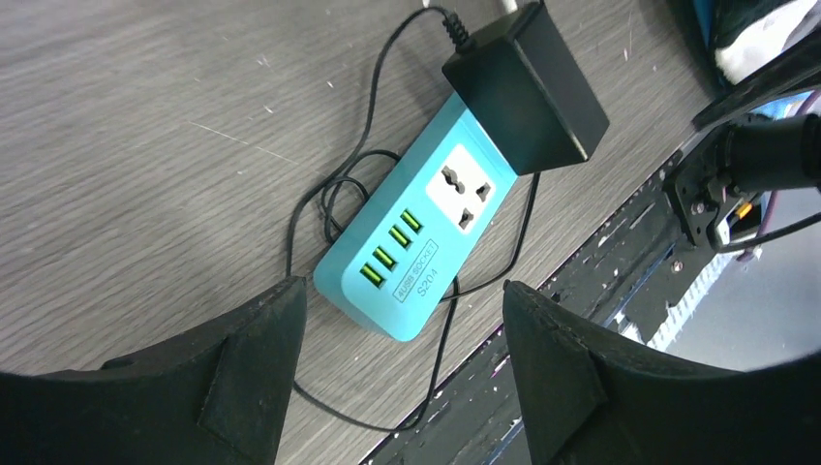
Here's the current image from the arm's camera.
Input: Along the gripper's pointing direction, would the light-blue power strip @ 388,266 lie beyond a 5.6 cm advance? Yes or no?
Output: No
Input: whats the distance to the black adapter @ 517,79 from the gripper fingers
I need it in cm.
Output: Around 10.2 cm to the black adapter @ 517,79.
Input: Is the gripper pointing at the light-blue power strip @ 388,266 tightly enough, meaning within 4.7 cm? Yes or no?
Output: Yes
